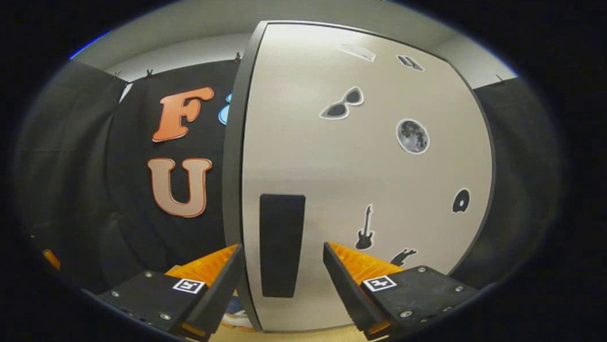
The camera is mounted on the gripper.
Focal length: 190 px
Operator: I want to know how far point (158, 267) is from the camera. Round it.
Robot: The camera is 0.56 m from point (158, 267).
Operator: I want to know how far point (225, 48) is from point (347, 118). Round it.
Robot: Straight line: 1.14 m.
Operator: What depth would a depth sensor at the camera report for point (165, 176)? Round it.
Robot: The depth is 0.63 m.
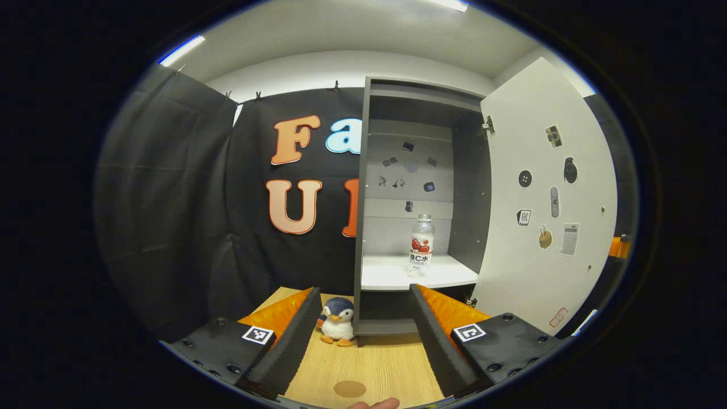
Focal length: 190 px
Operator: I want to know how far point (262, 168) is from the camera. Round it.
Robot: The camera is 0.96 m from point (262, 168).
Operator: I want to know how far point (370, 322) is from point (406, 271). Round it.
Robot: Straight line: 0.24 m.
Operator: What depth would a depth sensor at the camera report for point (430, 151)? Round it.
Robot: The depth is 0.73 m.
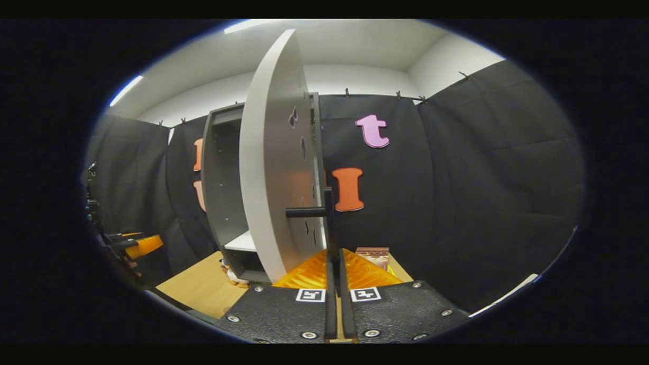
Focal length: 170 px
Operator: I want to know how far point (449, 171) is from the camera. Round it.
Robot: The camera is 0.88 m from point (449, 171).
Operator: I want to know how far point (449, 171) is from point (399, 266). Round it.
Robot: Straight line: 0.73 m.
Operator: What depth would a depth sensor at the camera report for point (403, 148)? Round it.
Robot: The depth is 1.00 m.
